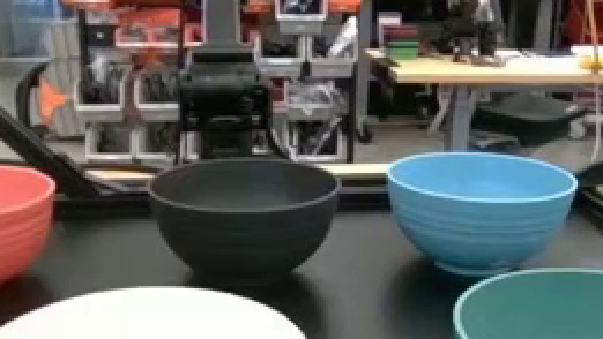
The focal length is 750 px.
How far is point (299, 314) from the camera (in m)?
0.526
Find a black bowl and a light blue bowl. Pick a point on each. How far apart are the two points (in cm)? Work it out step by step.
Black bowl: pixel (232, 234), depth: about 52.0 cm
Light blue bowl: pixel (479, 213), depth: about 53.9 cm
Gap in the image plane: about 17.7 cm
Depth gap = 53.9 - 52.0 = 1.9 cm
Distance = sqrt(gap in the image plane^2 + depth gap^2) = sqrt(17.7^2 + 1.9^2) = 17.8 cm
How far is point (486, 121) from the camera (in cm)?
316.8
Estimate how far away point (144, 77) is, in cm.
228.3
